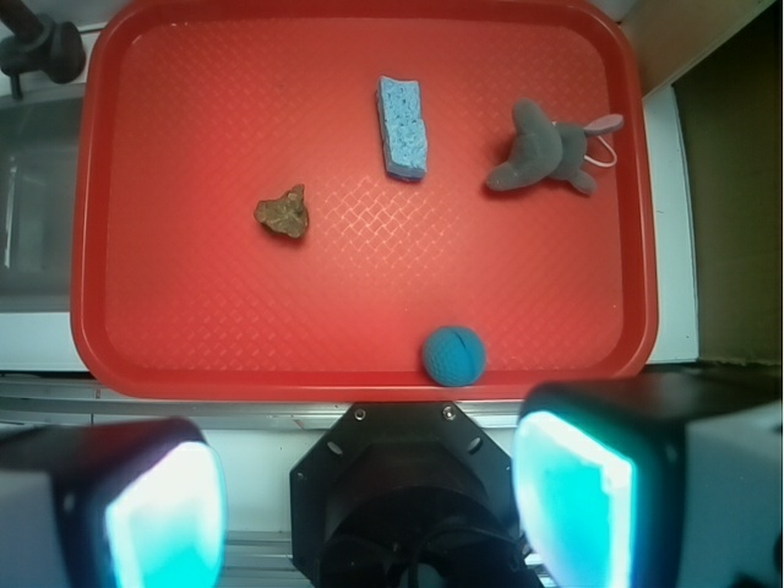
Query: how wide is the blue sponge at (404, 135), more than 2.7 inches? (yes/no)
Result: no
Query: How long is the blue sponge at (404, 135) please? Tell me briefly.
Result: End to end, the blue sponge at (404, 135) spans about 3 inches.
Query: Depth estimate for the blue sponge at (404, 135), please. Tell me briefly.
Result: The depth of the blue sponge at (404, 135) is 11 inches.
